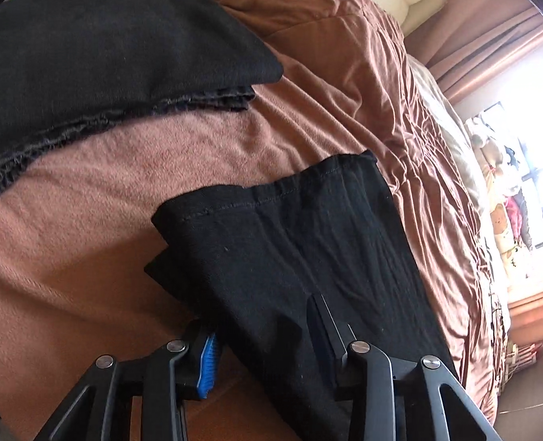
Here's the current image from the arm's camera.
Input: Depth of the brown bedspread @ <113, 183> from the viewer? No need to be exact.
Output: around 12 centimeters
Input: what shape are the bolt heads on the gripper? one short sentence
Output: They're round.
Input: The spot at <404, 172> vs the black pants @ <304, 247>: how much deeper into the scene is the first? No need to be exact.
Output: around 20 centimeters
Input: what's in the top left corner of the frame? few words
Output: a piece of dark cloth
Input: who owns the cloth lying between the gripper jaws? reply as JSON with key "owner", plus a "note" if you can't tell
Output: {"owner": null, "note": "can't tell who owns it from the photo"}
